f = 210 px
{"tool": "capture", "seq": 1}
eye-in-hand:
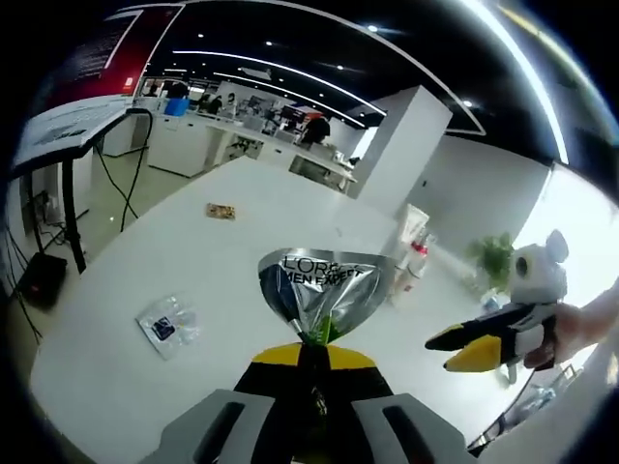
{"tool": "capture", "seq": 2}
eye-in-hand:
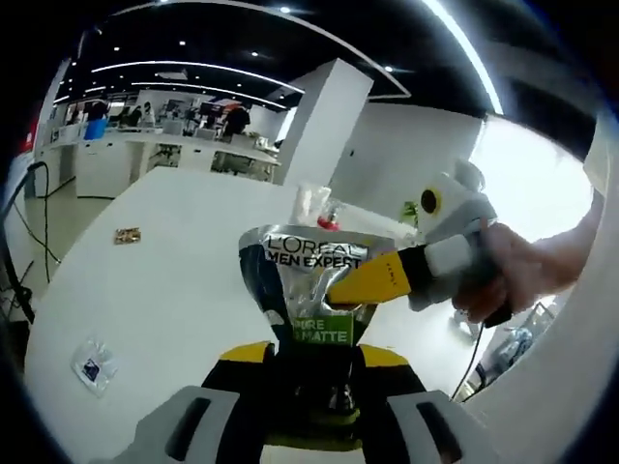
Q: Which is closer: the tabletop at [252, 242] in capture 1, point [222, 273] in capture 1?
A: point [222, 273] in capture 1
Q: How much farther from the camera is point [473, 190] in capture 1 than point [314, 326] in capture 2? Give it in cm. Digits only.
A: 204.9
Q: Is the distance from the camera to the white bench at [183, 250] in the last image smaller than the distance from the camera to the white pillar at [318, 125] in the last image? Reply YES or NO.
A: YES.
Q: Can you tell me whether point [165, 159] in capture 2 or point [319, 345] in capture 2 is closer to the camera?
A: point [319, 345] in capture 2
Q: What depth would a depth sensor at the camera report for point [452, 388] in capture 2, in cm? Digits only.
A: 26.6
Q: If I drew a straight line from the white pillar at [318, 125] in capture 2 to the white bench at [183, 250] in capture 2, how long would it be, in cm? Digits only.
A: 261.8
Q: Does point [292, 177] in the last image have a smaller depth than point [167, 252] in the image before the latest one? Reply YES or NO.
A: NO.
